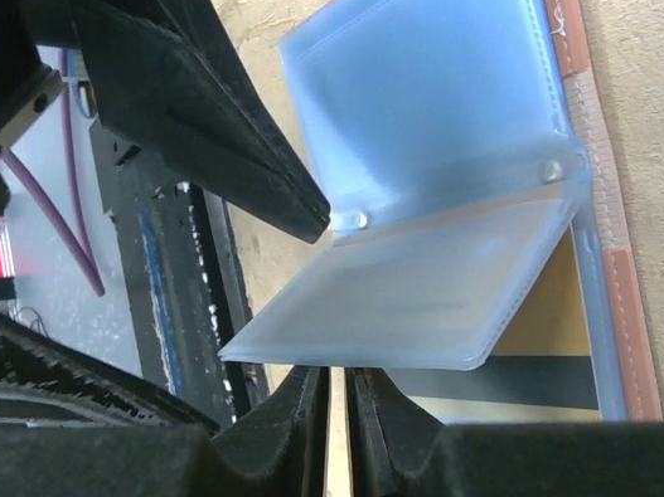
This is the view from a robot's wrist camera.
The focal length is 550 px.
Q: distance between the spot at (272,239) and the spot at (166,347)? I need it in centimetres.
13.3 centimeters.
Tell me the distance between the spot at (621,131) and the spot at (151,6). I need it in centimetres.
10.9 centimeters.
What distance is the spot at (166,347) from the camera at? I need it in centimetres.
33.6 centimeters.
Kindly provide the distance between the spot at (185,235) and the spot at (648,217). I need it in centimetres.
24.2 centimeters.
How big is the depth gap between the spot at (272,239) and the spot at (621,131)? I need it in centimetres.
12.1 centimeters.
